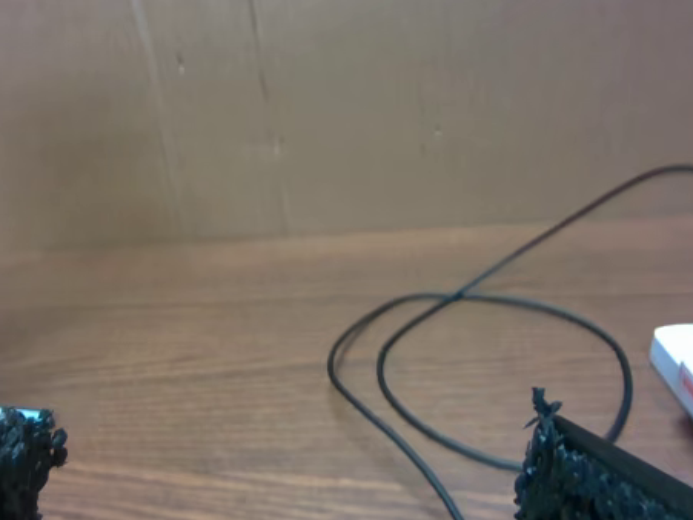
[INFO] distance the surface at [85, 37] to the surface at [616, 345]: 0.642 m
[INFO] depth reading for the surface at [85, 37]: 0.572 m
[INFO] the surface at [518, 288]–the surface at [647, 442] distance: 0.186 m
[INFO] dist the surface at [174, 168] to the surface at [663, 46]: 0.554 m
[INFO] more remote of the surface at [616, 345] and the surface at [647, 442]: The surface at [616, 345]
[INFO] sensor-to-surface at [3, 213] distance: 0.685 m
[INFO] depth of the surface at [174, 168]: 0.631 m
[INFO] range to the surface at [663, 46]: 0.526 m
